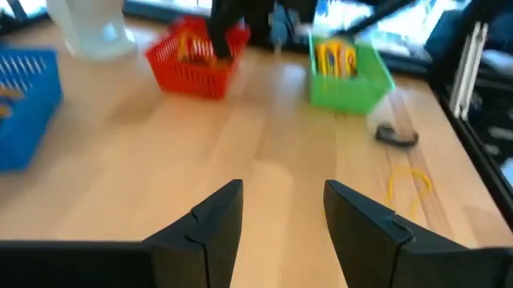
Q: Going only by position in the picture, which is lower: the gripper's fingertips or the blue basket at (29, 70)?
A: the gripper's fingertips
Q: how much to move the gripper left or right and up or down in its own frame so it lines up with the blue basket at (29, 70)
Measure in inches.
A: left: 11.0 inches and up: 1.4 inches
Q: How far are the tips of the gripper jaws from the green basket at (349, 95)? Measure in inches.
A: about 11.5 inches
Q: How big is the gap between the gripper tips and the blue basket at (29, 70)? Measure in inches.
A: about 14.0 inches
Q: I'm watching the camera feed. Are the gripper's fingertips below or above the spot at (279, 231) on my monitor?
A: above
